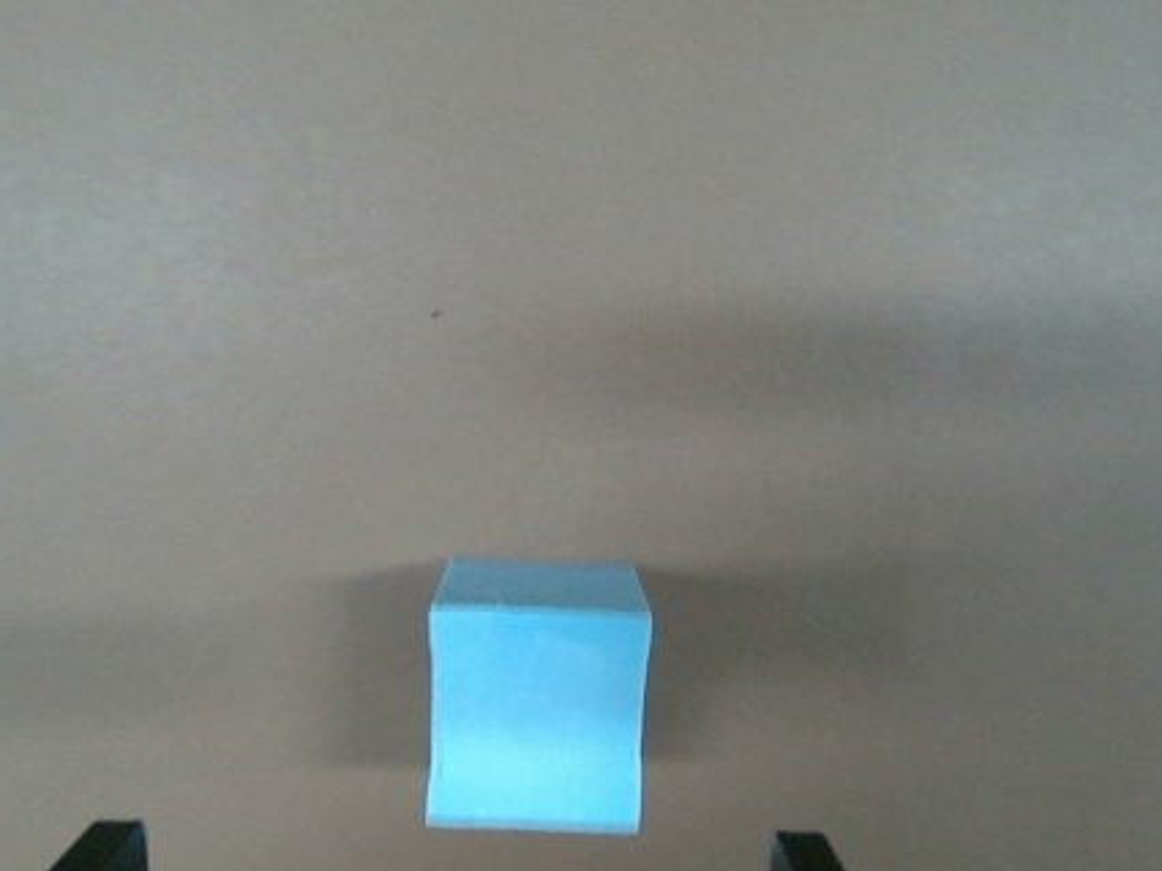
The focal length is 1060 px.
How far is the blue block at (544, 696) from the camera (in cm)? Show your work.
Physical span ≈ 5.5 cm
Opposite edges: (435, 693), (642, 699)
Span in pixels = √((642 − 435)² + (699 − 693)²) = 207 px
Depth = focal length × physical span ÷ span in pixels = 1060 × 5.5 ÷ 207 = 28.2 cm
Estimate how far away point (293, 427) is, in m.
0.323
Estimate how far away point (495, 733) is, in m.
0.282
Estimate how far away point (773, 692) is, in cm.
34.0
